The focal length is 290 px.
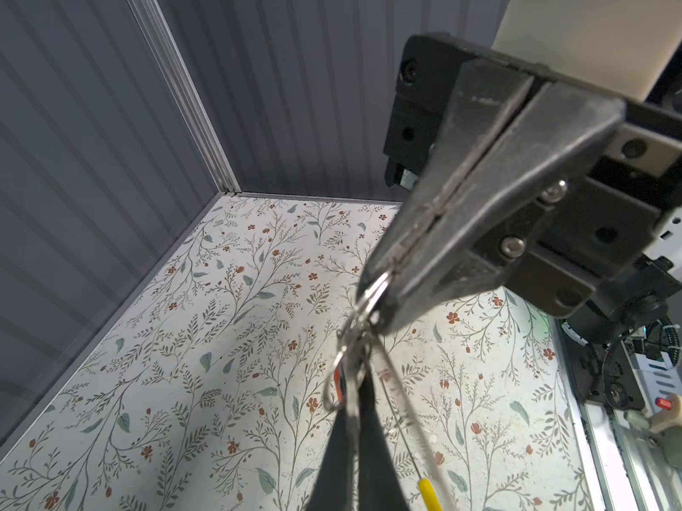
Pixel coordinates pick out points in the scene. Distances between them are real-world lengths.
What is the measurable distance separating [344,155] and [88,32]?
1.541ft

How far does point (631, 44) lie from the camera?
0.268ft

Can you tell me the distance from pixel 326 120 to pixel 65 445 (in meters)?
0.648

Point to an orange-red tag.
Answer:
(337, 380)

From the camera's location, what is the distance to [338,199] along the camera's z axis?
676mm

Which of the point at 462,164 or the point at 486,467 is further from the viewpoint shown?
the point at 486,467

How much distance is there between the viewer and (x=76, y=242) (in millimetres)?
500

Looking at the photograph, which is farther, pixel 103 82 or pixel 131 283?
pixel 131 283

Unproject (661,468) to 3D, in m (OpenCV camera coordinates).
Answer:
(0.340, 0.211, 0.286)

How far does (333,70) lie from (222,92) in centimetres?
26.3

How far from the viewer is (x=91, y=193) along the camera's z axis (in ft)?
1.683

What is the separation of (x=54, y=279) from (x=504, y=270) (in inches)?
24.93

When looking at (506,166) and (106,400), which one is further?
(106,400)

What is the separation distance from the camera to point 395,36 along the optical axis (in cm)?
47.9

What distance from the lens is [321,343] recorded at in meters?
0.442

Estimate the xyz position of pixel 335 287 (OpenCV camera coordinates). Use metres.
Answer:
(-0.008, 0.053, 0.508)

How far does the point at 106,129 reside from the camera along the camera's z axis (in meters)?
0.525

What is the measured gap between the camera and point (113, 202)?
54.9cm
